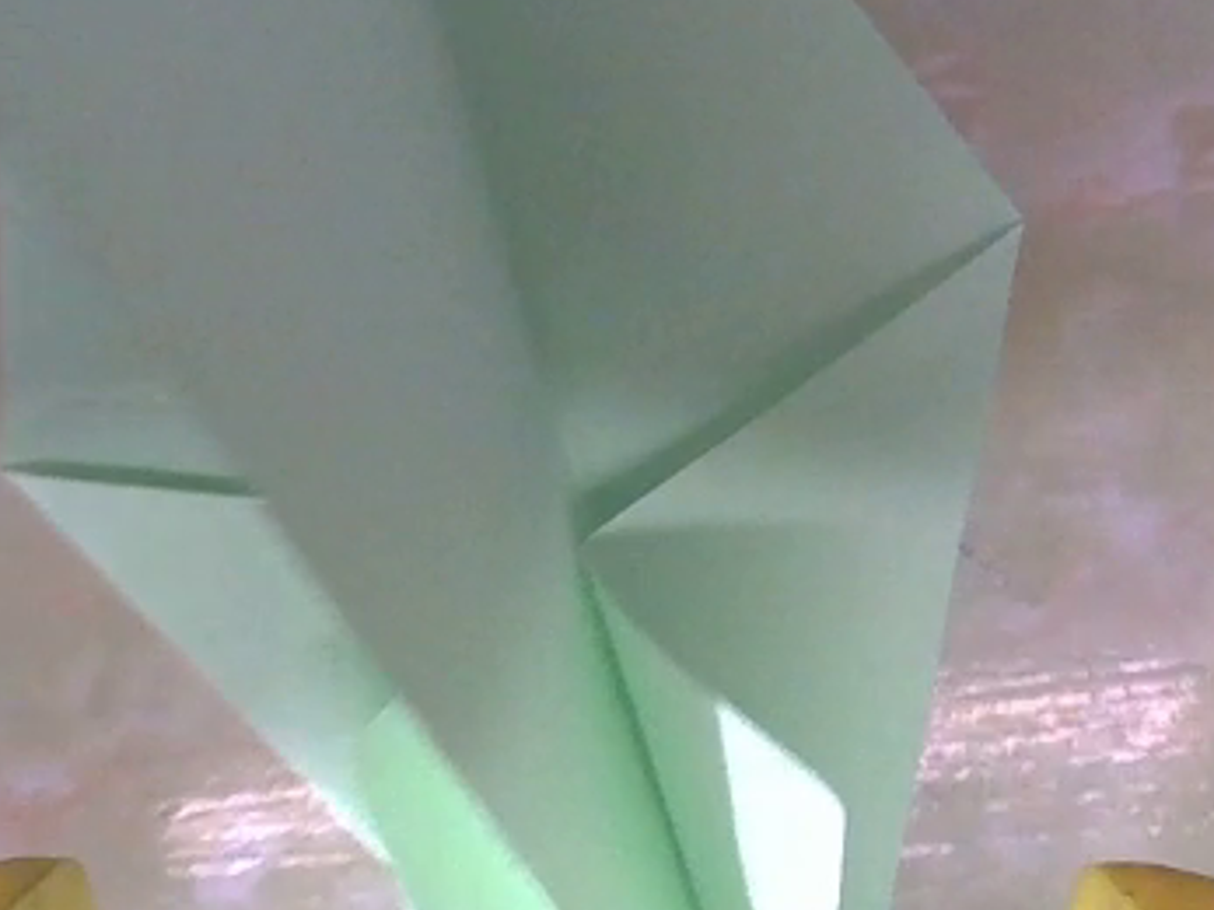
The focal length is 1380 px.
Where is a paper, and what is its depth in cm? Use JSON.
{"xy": [509, 278], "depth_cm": 14.2}
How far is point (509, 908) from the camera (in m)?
0.132
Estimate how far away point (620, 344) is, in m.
0.146
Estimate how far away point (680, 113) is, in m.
0.141
